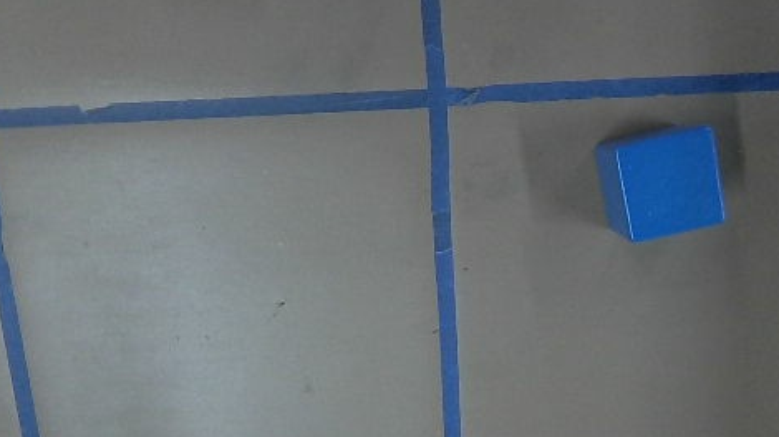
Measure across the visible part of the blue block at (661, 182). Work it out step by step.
Actual size ≈ 5.0 cm
Opposite edges: (652, 134), (671, 233)
Apparent size = √((671 − 652)² + (233 − 134)²) = 101 px
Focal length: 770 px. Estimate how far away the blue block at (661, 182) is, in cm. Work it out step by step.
Depth = focal length × actual size ÷ apparent size = 770 × 5.0 ÷ 101 = 38.1 cm
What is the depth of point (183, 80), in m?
0.409
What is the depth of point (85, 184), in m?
0.419
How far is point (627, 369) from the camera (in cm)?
45.4
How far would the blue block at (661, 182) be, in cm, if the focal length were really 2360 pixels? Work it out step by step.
Depth = focal length × actual size ÷ apparent size = 2360 × 5.0 ÷ 101 = 116.8 cm
